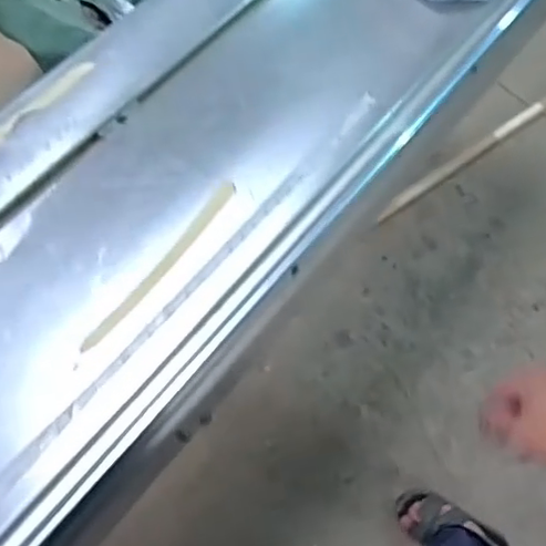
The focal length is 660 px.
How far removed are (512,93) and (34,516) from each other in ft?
5.676

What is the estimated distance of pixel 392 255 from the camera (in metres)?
1.716

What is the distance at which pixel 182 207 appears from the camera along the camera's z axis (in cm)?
76.9

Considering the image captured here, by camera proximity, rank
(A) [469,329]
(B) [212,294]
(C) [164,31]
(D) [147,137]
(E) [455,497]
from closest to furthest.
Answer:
(B) [212,294]
(D) [147,137]
(C) [164,31]
(E) [455,497]
(A) [469,329]

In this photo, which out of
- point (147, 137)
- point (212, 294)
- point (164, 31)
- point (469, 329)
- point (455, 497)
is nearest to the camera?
point (212, 294)

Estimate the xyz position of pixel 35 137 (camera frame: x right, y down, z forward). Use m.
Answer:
(-0.274, -0.159, 0.847)

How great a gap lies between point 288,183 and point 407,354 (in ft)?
3.018

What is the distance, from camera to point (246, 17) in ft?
3.042

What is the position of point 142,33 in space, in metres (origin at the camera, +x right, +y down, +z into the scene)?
(-0.161, -0.308, 0.901)

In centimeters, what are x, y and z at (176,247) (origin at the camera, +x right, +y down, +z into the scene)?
(-10.0, -2.7, 75.0)

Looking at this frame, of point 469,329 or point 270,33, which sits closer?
point 270,33

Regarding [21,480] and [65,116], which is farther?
[65,116]

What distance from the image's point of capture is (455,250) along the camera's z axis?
172.9 centimetres

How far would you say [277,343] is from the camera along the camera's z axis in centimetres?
159.6

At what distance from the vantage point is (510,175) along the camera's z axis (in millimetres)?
1813

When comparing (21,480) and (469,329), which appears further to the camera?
(469,329)

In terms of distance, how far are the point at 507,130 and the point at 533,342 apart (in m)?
0.682

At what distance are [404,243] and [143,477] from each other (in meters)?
1.149

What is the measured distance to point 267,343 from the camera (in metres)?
1.595

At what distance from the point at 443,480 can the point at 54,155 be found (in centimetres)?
107.6

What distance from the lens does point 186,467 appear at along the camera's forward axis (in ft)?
4.690

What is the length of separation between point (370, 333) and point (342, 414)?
0.719 ft

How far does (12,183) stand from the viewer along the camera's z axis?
2.706 ft
